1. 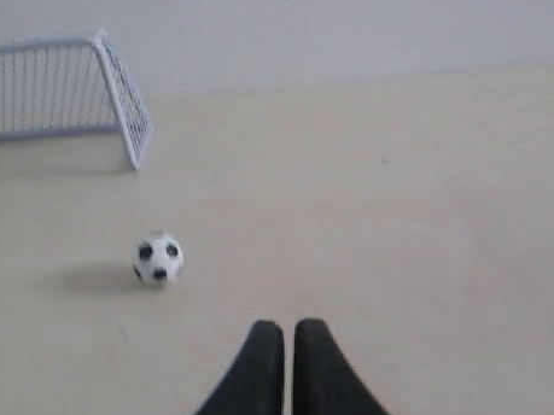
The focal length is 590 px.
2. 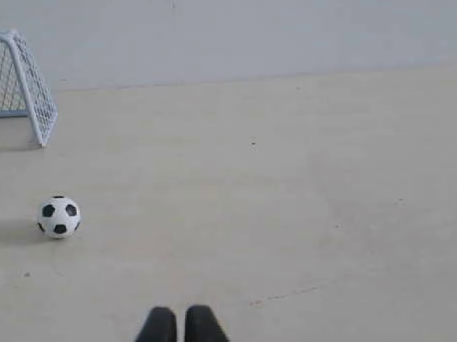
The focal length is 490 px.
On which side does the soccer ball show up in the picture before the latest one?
left

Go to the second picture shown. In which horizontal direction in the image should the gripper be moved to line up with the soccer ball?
left

